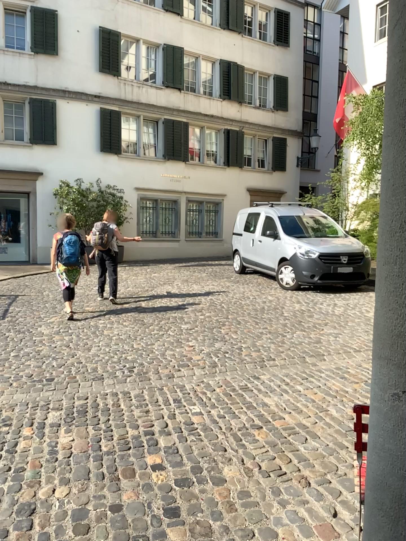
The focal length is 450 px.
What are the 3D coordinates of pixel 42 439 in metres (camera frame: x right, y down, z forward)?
(-1.09, 1.15, 3.06)

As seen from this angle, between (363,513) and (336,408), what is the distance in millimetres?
2379

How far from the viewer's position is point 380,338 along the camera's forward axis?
1.17 metres

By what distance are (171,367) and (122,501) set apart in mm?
2158

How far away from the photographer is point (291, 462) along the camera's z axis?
8.85 feet

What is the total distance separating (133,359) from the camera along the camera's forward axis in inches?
187

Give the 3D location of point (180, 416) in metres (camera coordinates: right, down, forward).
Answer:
(-0.18, 1.11, 3.42)

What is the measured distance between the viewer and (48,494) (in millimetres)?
2438

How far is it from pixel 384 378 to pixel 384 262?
0.96 feet

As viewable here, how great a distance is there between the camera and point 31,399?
372 cm

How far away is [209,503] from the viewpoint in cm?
234

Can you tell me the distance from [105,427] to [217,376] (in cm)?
133

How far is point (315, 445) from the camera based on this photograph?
9.48ft

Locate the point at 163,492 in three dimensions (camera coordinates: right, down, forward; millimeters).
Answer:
(-221, 1207, 2443)

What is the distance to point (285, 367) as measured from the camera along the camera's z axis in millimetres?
4461

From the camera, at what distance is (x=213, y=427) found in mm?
3227
